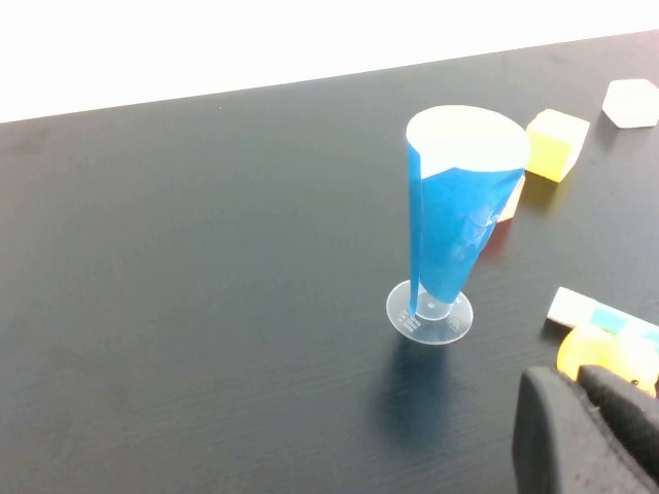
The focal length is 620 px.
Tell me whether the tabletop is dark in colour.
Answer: Yes, it is dark.
Tell me the distance from the camera to the point located at (608,355). Answer in centimetres. Answer in JSON.
Answer: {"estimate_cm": 31.8}
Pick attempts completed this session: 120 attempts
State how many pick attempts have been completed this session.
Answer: 120 attempts
Estimate the real-world distance between the surface at (594,70) and the point located at (608,355). Answer in centimetres. Answer in JSON.
Answer: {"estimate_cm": 42.9}
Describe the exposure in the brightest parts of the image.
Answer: Overexposed and washed out
Which sits in front relative to the camera, the surface at (283,423) or the surface at (594,70)? Answer in JSON.
Answer: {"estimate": "surface at (283,423)"}
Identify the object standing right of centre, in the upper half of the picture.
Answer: It is a cup-like object with a blue body and a clear round base.
In terms of distance to the camera, which is greater: the surface at (505,344) or the surface at (562,74)? Answer in JSON.
Answer: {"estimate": "surface at (562,74)"}
